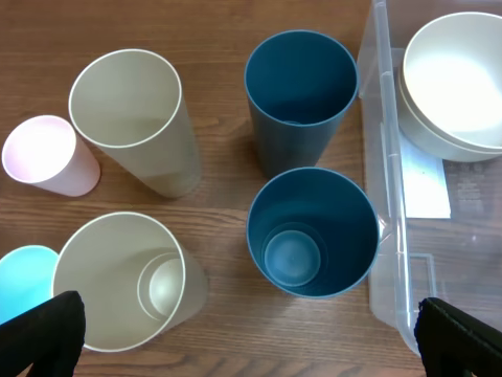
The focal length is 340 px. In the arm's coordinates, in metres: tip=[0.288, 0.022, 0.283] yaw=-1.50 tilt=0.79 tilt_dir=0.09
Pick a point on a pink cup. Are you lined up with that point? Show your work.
Pink cup: pixel (48, 160)
Where the gripper would land, going straight down: (257, 308)
Gap right in the picture ≈ -0.227 m
Gap up in the picture ≈ 0.148 m
Picture right, in the arm's axes = (cos(yaw), sin(yaw)) = (cos(-1.50), sin(-1.50)) = (0.071, -0.997)
Picture up, in the arm's axes = (-sin(yaw), cos(yaw)) = (0.997, 0.071)
Move = gap right * picture right + gap up * picture up = -0.227 * (0.071, -0.997) + 0.148 * (0.997, 0.071) = (0.131, 0.237) m
Target = tip + move = (0.288, 0.022) + (0.131, 0.237) = (0.419, 0.259) m
Length of the move = sqrt(0.131^2 + 0.237^2) = 0.271 m
Lined up (within 0.02 m)? 0.271 >= 0.02, so no
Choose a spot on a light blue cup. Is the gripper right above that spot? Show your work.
Light blue cup: pixel (18, 287)
Where the gripper would land, going straight down: (257, 308)
Gap right in the picture ≈ -0.239 m
Gap up in the picture ≈ 0.017 m
Picture right, in the arm's axes = (cos(yaw), sin(yaw)) = (cos(-1.50), sin(-1.50)) = (0.071, -0.997)
Picture up, in the arm's axes = (-sin(yaw), cos(yaw)) = (0.997, 0.071)
Move = gap right * picture right + gap up * picture up = -0.239 * (0.071, -0.997) + 0.017 * (0.997, 0.071) = (0.000, 0.239) m
Target = tip + move = (0.288, 0.022) + (0.000, 0.239) = (0.288, 0.261) m
Length of the move = sqrt(0.000^2 + 0.239^2) = 0.239 m
Lined up (within 0.02 m)? 0.239 >= 0.02, so no
